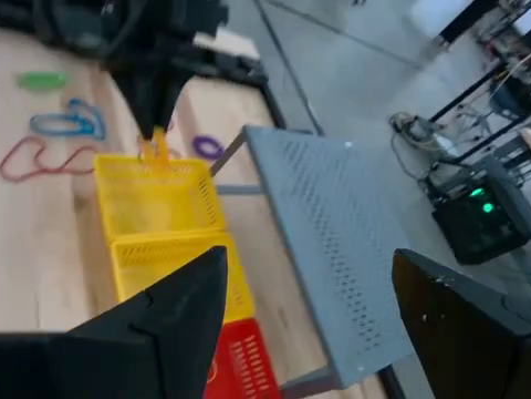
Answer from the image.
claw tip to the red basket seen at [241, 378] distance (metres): 0.387
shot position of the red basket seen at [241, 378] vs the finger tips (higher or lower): lower
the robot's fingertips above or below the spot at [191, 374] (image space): above
